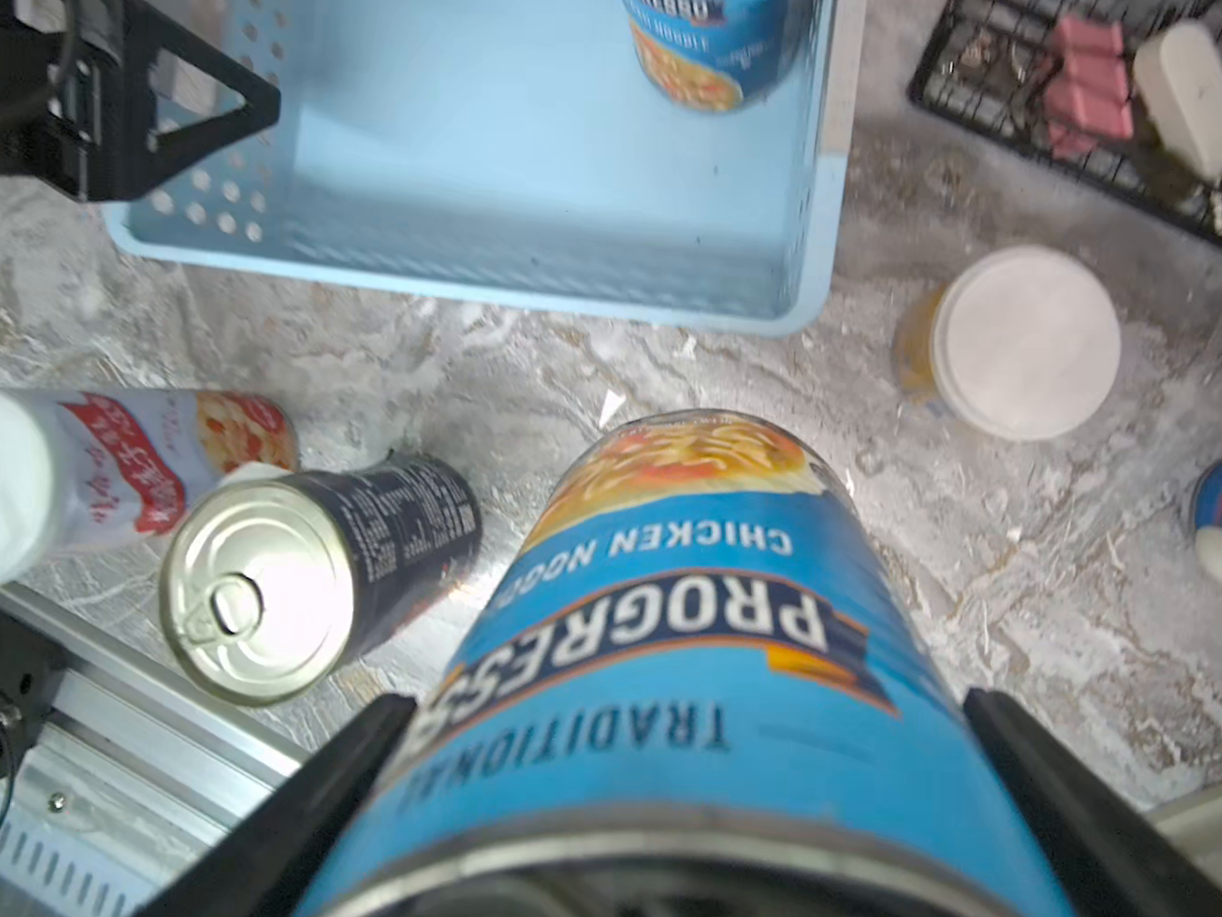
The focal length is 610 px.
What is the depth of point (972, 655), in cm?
29.5
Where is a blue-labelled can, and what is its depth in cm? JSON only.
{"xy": [669, 641], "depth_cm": 6.5}
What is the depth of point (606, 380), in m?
0.316
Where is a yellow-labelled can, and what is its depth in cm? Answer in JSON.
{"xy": [1022, 340], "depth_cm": 22.6}
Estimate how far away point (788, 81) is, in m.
0.310
